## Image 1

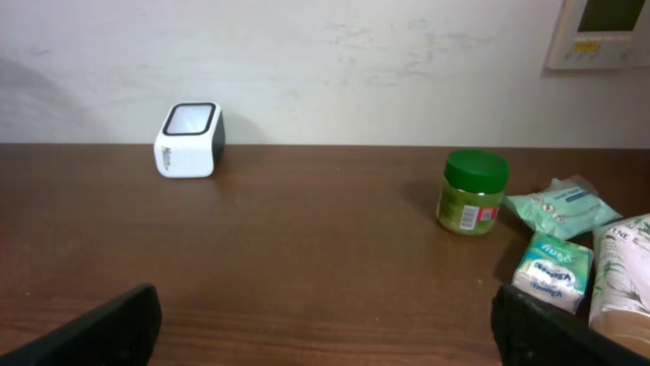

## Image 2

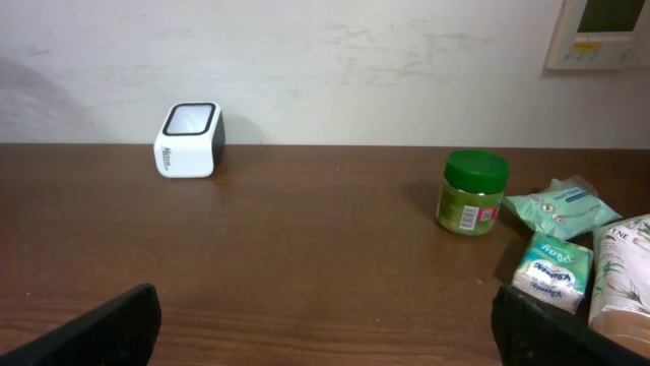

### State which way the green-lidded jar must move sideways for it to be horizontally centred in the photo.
left

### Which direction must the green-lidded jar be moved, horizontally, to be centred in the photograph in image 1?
left

